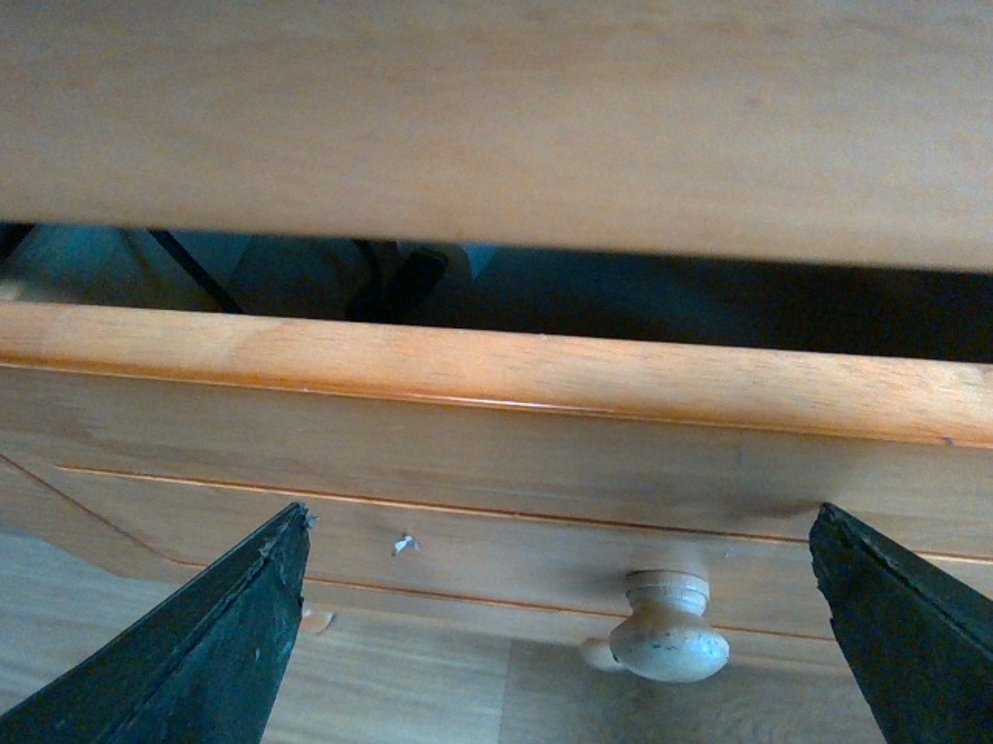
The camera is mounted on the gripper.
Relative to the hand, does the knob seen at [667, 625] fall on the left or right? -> Right.
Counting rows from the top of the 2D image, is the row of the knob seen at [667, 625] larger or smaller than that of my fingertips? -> Larger.
